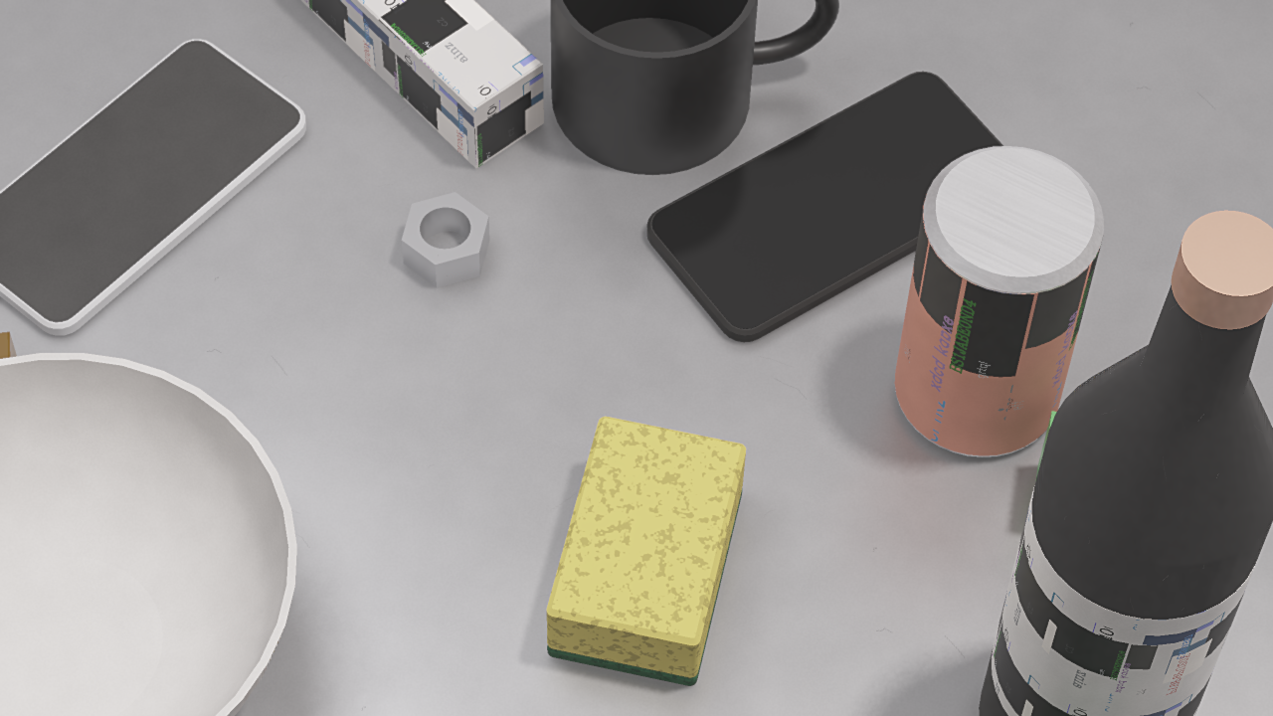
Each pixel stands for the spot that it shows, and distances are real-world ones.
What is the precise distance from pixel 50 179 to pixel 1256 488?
539mm

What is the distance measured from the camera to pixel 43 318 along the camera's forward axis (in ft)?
3.824

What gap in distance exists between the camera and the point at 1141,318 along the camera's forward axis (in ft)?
3.887

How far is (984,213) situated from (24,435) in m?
0.371

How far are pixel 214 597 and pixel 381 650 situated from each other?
0.066 metres

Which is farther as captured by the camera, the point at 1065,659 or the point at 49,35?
the point at 49,35

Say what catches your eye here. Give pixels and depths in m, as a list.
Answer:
- bottle [1148, 504]: 0.899 m
- sponge [645, 551]: 1.081 m

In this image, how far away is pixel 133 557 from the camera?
1.110 metres

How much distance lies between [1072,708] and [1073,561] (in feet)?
0.290

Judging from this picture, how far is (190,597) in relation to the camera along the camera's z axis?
109.9 cm

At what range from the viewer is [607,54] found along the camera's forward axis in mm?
1160

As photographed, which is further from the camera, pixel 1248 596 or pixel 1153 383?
pixel 1248 596

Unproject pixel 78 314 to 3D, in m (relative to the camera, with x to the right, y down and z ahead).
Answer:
(-0.223, -0.017, 1.167)

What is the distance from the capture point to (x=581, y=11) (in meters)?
1.236

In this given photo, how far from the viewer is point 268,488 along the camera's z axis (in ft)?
3.509

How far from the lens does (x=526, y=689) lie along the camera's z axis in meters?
1.088

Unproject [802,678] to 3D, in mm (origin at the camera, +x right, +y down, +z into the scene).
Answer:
(62, 120, 1093)

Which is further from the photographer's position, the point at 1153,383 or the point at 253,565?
the point at 253,565
